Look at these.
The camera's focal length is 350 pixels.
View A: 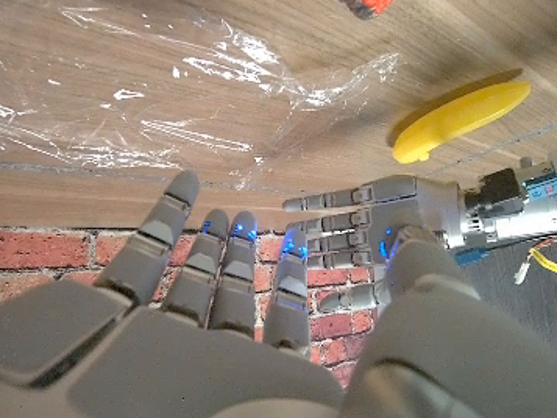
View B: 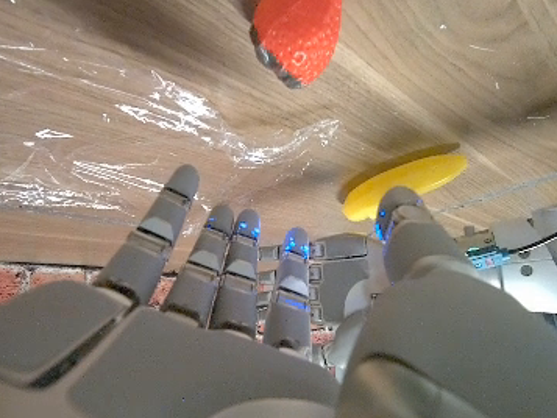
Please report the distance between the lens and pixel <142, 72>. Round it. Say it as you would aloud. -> twenty-two centimetres
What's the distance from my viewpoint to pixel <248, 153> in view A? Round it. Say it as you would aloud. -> forty-four centimetres
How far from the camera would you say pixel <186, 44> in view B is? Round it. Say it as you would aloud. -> twenty-one centimetres
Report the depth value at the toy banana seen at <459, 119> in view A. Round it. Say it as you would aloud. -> thirty-nine centimetres
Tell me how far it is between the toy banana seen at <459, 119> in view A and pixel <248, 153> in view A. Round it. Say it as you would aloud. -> twenty-four centimetres
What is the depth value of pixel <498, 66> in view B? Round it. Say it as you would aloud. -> twenty-six centimetres
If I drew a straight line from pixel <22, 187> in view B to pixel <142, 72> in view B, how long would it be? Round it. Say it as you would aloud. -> twenty-one centimetres
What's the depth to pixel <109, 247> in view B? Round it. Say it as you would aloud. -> fifty-five centimetres
